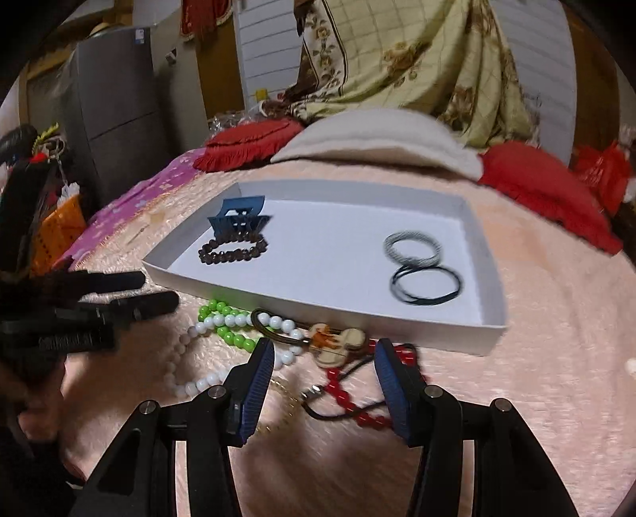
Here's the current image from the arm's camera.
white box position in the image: (x=487, y=338)
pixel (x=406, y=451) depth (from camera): 10.7 cm
